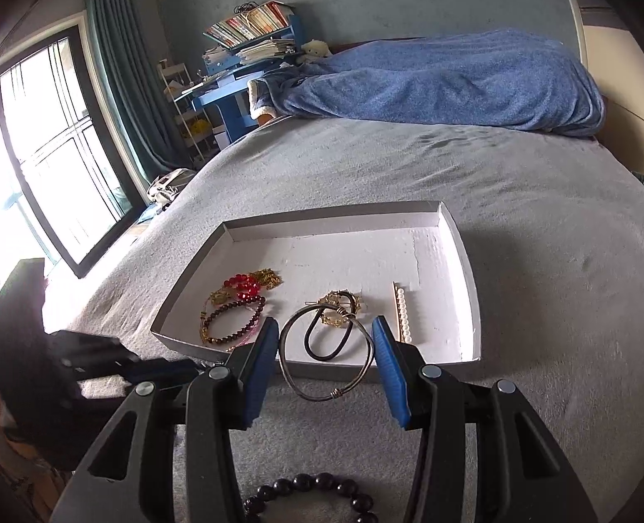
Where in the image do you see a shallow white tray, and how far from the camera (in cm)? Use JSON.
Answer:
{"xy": [468, 280], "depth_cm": 18.2}

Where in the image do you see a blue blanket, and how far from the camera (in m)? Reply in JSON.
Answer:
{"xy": [451, 88], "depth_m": 0.615}

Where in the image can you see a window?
(47, 154)

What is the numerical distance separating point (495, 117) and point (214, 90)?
1535 mm

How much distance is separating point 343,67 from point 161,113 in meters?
1.508

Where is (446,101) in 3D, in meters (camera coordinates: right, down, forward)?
(0.401, -0.517, 0.637)

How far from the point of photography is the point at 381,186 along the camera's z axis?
1.290 feet

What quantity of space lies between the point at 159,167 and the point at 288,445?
2.057m

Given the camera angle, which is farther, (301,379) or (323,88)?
(323,88)

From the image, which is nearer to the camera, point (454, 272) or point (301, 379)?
point (301, 379)

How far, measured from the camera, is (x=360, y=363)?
0.188 meters

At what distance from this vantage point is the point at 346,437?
14.7 centimetres

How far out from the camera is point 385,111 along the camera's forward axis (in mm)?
749

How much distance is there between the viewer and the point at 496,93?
545mm

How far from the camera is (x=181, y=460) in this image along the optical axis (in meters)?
0.139

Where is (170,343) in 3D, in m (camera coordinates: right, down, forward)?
(-0.149, 0.080, 0.211)

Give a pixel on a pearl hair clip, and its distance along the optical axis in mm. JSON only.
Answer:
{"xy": [403, 311], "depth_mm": 209}

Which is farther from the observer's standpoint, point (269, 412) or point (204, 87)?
point (204, 87)

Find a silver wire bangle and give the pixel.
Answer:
(326, 355)

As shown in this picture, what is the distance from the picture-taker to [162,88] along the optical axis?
140.3 cm

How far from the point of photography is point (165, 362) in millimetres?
155

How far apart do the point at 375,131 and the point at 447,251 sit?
21.12 inches
